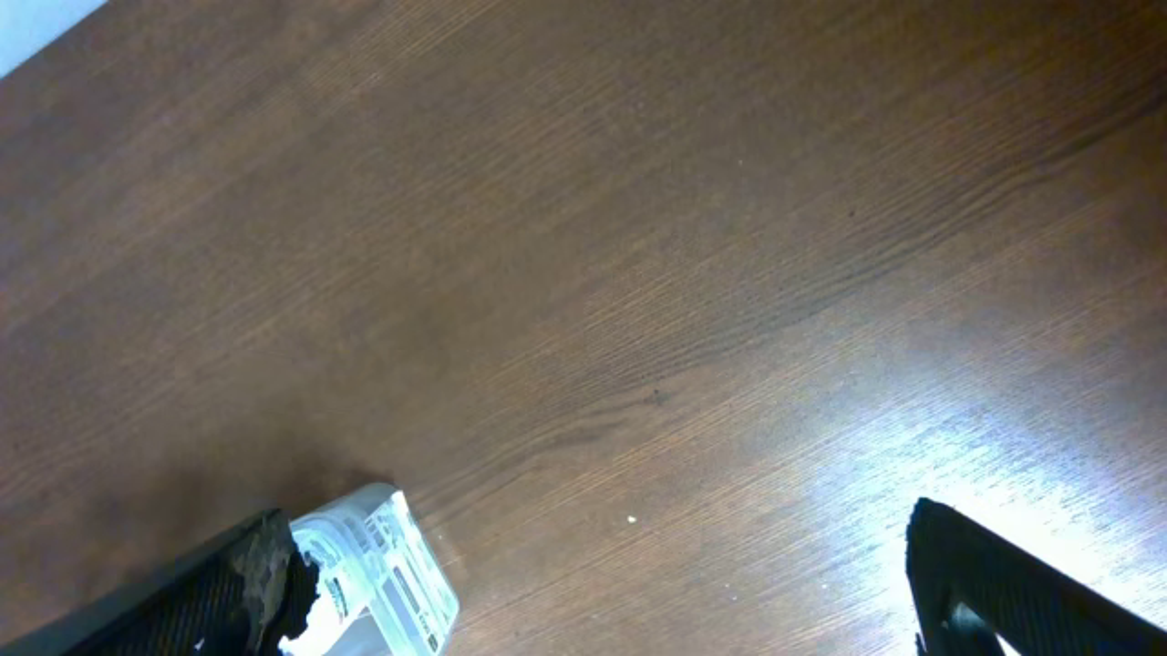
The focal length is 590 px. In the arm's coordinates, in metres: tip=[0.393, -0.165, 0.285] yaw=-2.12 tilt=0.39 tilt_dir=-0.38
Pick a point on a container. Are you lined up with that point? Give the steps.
Container: pixel (383, 611)
Going straight down, the gripper lands at: (611, 357)
Offset right in the image ≈ -0.118 m
Offset up in the image ≈ -0.129 m
Image right, in the arm's axes = (cos(yaw), sin(yaw)) = (cos(-2.12), sin(-2.12)) = (-0.522, -0.853)
Image up, in the arm's axes = (-sin(yaw), cos(yaw)) = (0.853, -0.522)
Move = offset right · image right + offset up · image up = -0.118 · (-0.522, -0.853) + (-0.129) · (0.853, -0.522) = (-0.048, 0.168) m
New position = tip + move = (0.393, -0.165) + (-0.048, 0.168) = (0.345, 0.003) m
Distance to move = √((-0.048)² + 0.168²) = 0.175 m
Lined up (within 0.02 m)? 0.175 ≥ 0.02, so no
